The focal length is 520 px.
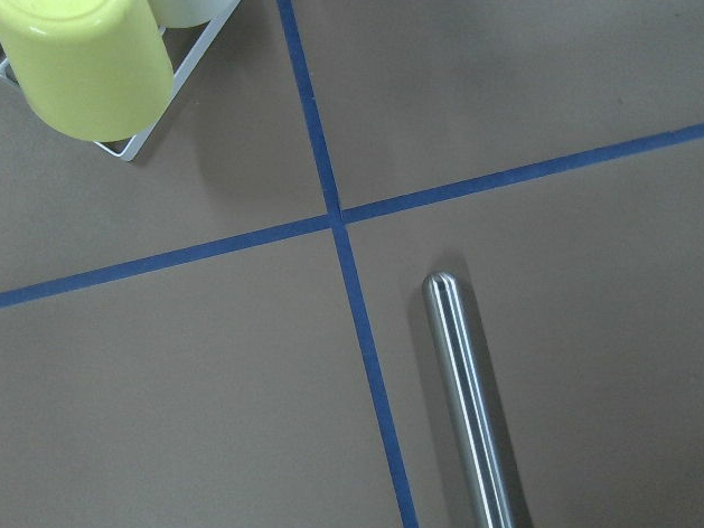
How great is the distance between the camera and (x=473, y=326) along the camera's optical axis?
1.136 ft

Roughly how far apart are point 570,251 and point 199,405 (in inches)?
10.54

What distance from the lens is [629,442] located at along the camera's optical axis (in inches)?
13.42

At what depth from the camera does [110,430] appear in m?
0.35

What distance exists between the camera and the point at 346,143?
1.158 ft

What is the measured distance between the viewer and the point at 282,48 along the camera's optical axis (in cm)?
35.7

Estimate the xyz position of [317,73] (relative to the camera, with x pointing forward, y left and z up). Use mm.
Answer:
(355, 24, 130)

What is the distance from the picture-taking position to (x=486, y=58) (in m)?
0.35

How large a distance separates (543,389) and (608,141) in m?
0.17

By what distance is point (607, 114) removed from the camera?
0.35 metres

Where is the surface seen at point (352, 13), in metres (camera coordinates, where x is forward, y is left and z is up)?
(0.357, 0.000, 0.171)

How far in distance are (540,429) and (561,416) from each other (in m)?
0.02

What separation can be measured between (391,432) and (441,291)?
0.10m

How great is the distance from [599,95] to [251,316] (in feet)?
0.91

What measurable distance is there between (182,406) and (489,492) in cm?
20.6

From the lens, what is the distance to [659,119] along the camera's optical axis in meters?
0.35

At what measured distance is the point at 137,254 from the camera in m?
0.35

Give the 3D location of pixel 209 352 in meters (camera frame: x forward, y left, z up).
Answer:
(0.348, 0.095, -0.060)
